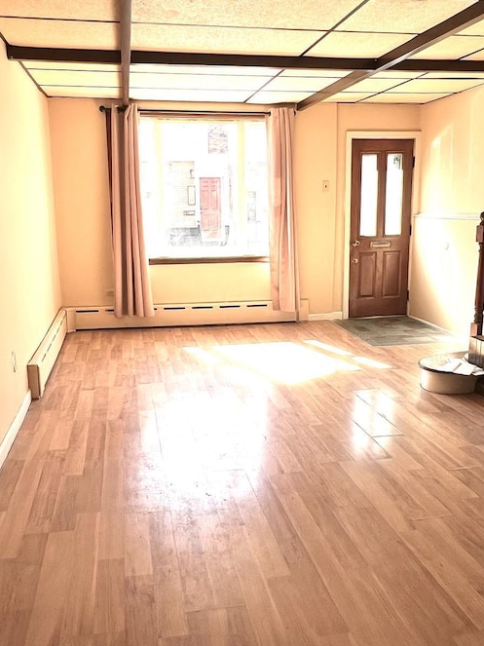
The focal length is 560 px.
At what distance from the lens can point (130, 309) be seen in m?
6.53

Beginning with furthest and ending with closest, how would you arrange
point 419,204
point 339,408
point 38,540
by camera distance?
point 419,204
point 339,408
point 38,540

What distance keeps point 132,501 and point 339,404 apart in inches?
76.3

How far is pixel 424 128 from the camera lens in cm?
685

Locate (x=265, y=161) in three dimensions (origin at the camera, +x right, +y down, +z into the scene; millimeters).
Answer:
(281, -1970, 6785)

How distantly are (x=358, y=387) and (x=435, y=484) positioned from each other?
5.37 ft

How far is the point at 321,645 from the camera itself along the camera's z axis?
1986 mm

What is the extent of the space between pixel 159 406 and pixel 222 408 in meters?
0.49

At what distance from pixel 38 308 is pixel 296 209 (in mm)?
3355

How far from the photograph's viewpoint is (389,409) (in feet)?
13.7

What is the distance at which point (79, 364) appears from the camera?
5.29 meters

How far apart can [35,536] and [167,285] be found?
4400 millimetres

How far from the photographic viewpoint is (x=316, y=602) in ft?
7.19

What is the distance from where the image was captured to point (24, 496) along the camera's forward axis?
2936 millimetres

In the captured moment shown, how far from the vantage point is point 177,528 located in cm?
266

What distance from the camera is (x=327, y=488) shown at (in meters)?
3.05

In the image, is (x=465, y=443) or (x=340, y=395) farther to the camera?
(x=340, y=395)

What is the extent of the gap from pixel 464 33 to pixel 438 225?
2994 millimetres

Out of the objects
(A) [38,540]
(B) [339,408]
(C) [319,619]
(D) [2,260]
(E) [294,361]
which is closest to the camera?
(C) [319,619]

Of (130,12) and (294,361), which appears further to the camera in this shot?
(294,361)

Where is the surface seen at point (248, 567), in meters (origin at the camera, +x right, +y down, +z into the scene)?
(0.03, 1.03, 2.39)

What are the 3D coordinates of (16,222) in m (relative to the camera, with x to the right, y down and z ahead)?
(-1.66, -0.74, 4.01)

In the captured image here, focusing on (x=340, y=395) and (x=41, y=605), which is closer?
(x=41, y=605)
